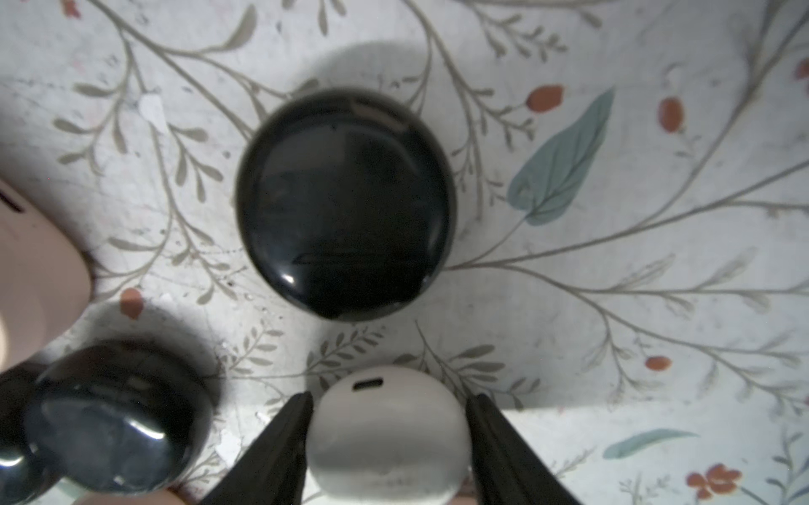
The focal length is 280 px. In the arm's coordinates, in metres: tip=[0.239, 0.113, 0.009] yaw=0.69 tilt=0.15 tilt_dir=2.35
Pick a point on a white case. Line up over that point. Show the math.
White case: at (384, 442)
Where the gripper would land: (394, 409)
Gap right in the image ≈ -0.002 m
Gap up in the image ≈ 0.007 m (measured parallel to the ground, though from here the point appears below the landing spot)
Image right, in the arm's axes = (cos(yaw), sin(yaw)) = (cos(0.69), sin(0.69)) = (0.771, 0.637)
Image up, in the arm's axes = (-sin(yaw), cos(yaw)) = (-0.637, 0.771)
Move = gap right × image right + gap up × image up = -0.002 × (0.771, 0.637) + 0.007 × (-0.637, 0.771) = (-0.006, 0.004) m
New position = tip + move = (0.239, 0.113) + (-0.006, 0.004) = (0.233, 0.117) m
Distance to move = √((-0.006)² + 0.004²) = 0.007 m
Lined up to begin with (within 0.02 m)? 0.007 < 0.02, so yes
